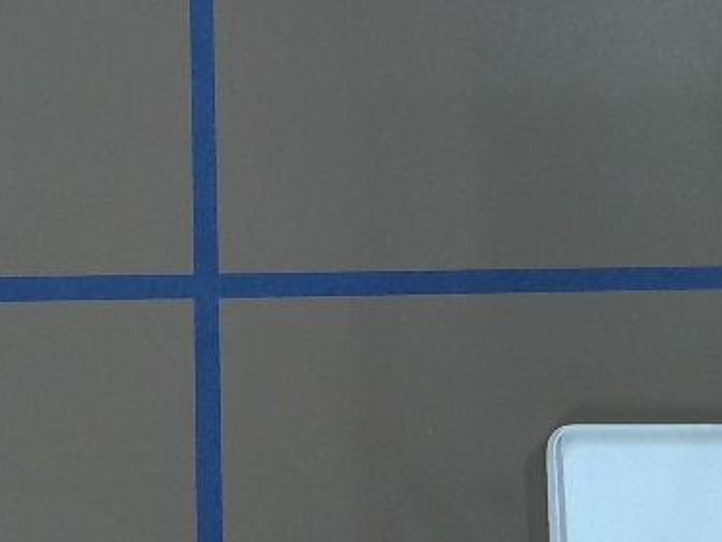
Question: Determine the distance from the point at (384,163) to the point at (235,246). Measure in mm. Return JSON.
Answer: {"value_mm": 73}

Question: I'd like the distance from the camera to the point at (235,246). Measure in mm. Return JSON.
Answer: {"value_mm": 368}

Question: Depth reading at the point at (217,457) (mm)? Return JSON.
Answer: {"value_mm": 353}

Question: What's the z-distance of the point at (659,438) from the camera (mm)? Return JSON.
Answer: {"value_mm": 385}

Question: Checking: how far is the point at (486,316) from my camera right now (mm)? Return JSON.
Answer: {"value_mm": 384}

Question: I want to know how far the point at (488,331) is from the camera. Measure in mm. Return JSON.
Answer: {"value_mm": 383}

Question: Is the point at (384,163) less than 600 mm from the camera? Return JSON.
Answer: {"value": true}

